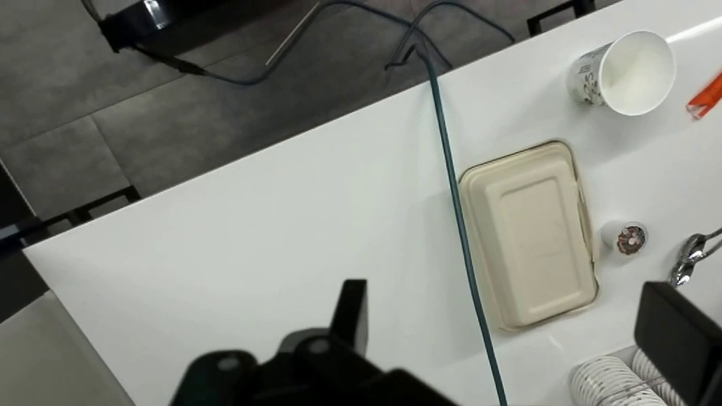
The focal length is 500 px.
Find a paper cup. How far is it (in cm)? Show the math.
Position in the image: (620, 76)
Edges: (608, 44), (641, 114)
Span in pixels = √((641 - 608)² + (114 - 44)²) = 77 px
Physical span ≈ 8.4 cm
Depth = focal length · physical span / span in pixels = 500 · 8.4 / 77 = 54.5 cm
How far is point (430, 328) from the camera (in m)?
0.708
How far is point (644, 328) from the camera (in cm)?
15.6
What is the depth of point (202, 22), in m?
1.311
